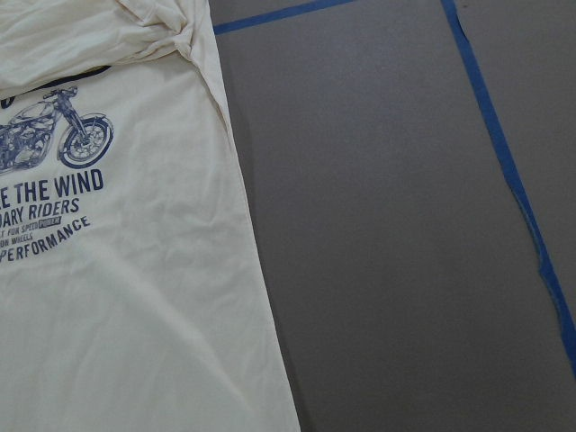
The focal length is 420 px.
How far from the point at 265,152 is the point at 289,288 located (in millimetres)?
108

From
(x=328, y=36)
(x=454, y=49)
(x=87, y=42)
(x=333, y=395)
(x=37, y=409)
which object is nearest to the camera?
(x=333, y=395)

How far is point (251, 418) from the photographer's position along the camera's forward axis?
0.26 m

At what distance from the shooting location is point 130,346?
28.9 cm

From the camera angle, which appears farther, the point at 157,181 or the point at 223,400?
the point at 157,181

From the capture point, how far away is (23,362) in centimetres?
29.1

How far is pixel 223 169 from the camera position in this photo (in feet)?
1.06

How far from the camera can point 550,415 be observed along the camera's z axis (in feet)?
0.80

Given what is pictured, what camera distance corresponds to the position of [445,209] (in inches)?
11.43

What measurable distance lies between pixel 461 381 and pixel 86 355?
0.25 metres

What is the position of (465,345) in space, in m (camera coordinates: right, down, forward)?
(0.111, 0.082, 0.262)

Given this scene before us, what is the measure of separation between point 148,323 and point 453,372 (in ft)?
0.67

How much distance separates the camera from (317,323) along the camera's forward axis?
0.28 meters

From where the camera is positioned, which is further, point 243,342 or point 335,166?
point 335,166

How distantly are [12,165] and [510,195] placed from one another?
0.39 metres

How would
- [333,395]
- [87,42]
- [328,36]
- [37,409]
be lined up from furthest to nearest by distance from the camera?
[87,42] → [328,36] → [37,409] → [333,395]

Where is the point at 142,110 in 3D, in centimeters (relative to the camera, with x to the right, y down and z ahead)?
(-12.4, -8.8, 35.2)

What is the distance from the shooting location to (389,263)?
0.28 metres

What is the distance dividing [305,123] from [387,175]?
77mm

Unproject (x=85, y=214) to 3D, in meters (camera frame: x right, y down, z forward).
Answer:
(-0.160, 0.000, 0.326)

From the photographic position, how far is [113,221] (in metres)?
0.32

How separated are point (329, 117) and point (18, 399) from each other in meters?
0.30
